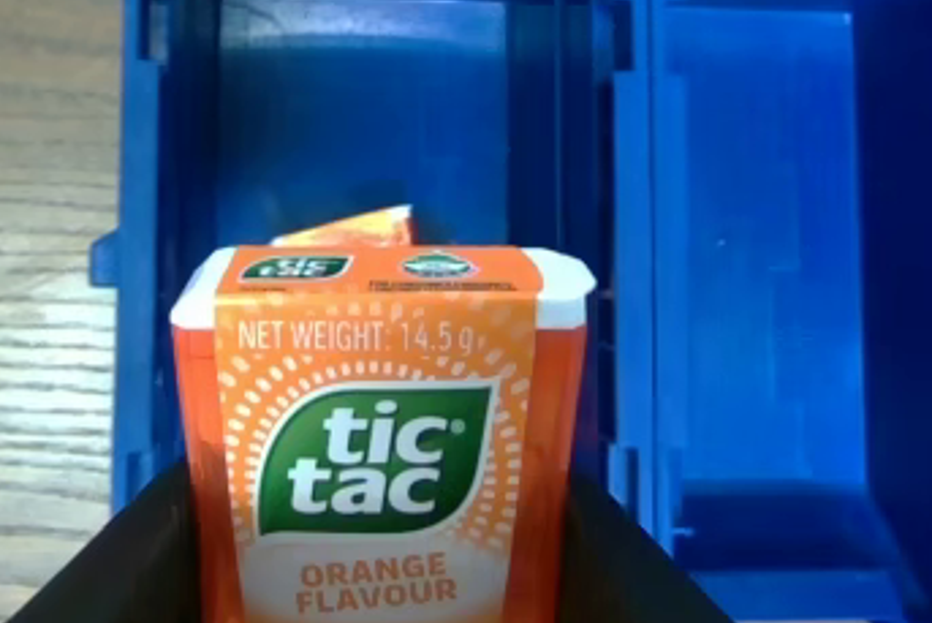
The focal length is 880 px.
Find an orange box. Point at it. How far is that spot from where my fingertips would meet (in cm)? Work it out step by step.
Where the fingertips would meet: pixel (363, 519), depth ≈ 9.6 cm
Orange box: pixel (376, 363), depth ≈ 7.9 cm
Forward = object depth − fingertip depth = 7.9 − 9.6 = -1.7 cm
Right of the fingertips ≈ 0.1 cm
Down from the fingertips ≈ -2.0 cm
Straight-line distance = √(forward² + right² + down²) = √((-1.7)² + 0.1² + (-2.0)²) = 2.6 cm
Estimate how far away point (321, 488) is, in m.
0.081
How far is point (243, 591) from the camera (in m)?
0.083
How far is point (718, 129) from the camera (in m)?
0.249
